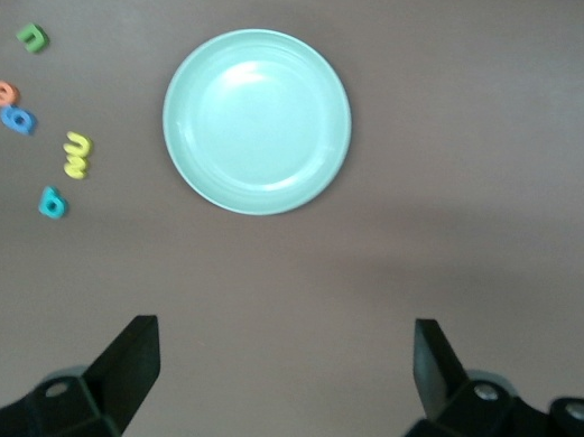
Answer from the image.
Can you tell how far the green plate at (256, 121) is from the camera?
~485mm

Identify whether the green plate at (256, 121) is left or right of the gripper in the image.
Left

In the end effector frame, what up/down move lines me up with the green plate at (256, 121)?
76mm up

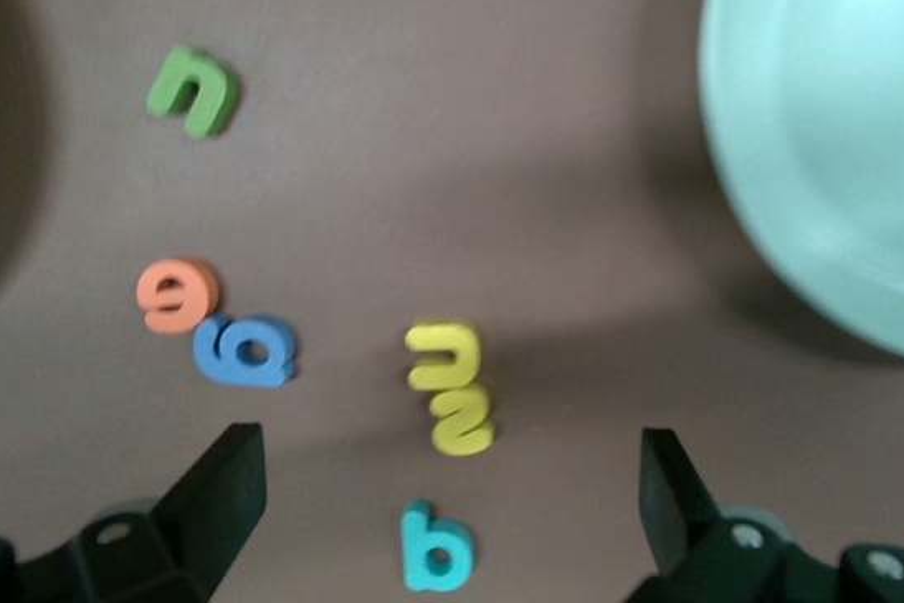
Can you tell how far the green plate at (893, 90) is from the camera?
~206mm

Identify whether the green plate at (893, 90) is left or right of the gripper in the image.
Right

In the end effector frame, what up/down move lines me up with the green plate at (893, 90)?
93mm up

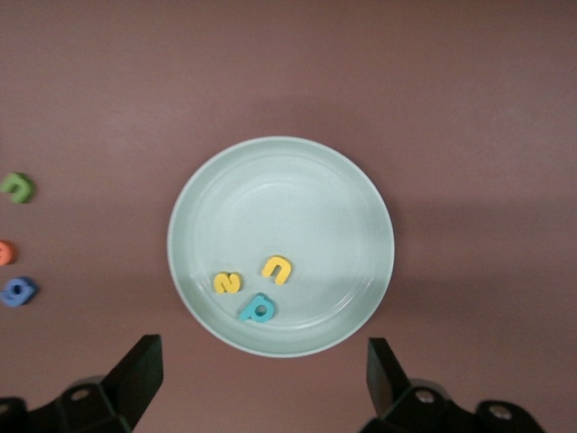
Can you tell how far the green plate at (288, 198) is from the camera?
~320mm

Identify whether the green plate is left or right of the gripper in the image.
Right

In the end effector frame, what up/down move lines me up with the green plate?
59mm up

